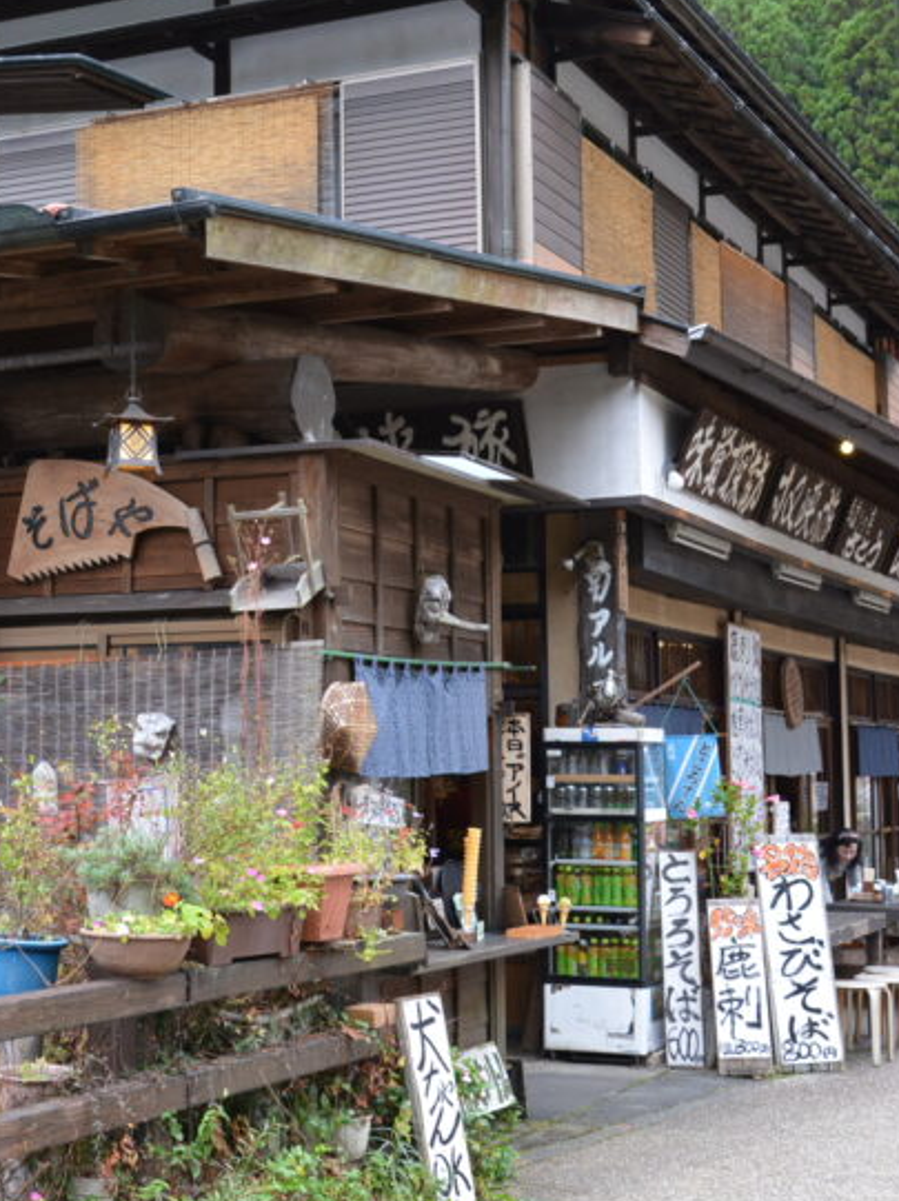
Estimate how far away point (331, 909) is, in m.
8.199
